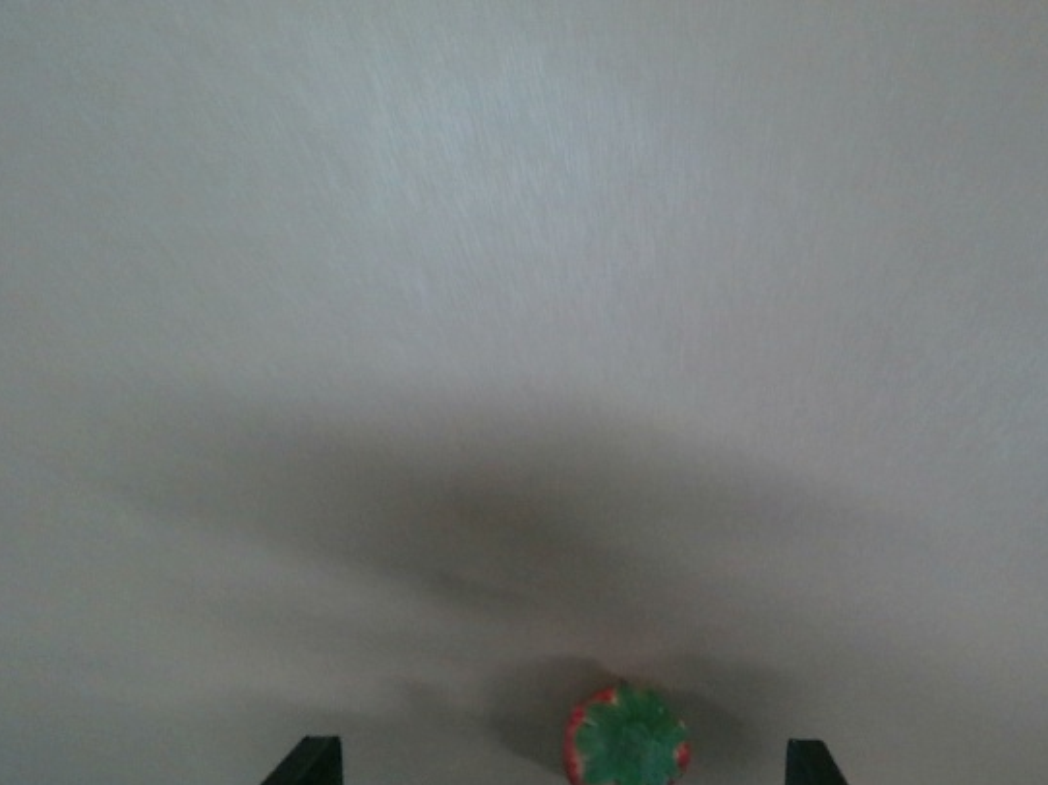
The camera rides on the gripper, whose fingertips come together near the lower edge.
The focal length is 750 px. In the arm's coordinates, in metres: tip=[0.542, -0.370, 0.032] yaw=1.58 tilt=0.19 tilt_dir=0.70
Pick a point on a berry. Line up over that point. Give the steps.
Berry: pixel (627, 747)
Going straight down, the gripper lands at: (557, 673)
Gap right in the picture ≈ 0.016 m
Gap up in the picture ≈ -0.011 m
Picture right, in the arm's axes = (cos(yaw), sin(yaw)) = (cos(1.58), sin(1.58)) = (-0.009, 1.000)
Picture up, in the arm's axes = (-sin(yaw), cos(yaw)) = (-1.000, -0.009)
Move = gap right × picture right + gap up × picture up = 0.016 × (-0.009, 1.000) + (-0.011) × (-1.000, -0.009) = (0.011, 0.016) m
Target = tip + move = (0.542, -0.370) + (0.011, 0.016) = (0.553, -0.354) m
Distance to move = √(0.011² + 0.016²) = 0.019 m
Lined up already (within 0.02 m)? 0.019 < 0.02, so yes
